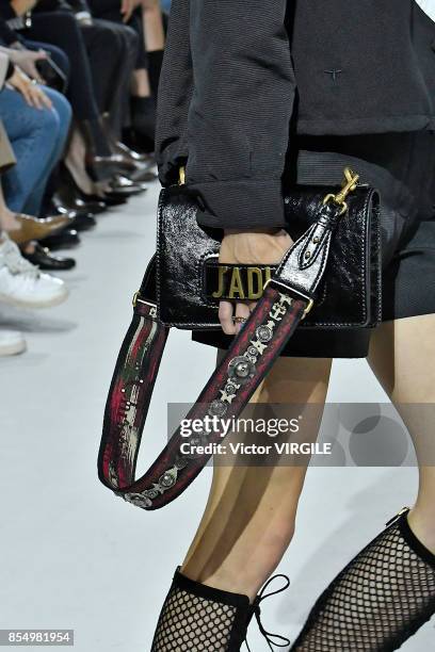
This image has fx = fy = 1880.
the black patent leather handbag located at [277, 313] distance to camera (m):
2.04
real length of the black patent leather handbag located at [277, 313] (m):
0.43
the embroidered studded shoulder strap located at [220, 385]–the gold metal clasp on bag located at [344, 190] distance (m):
0.25
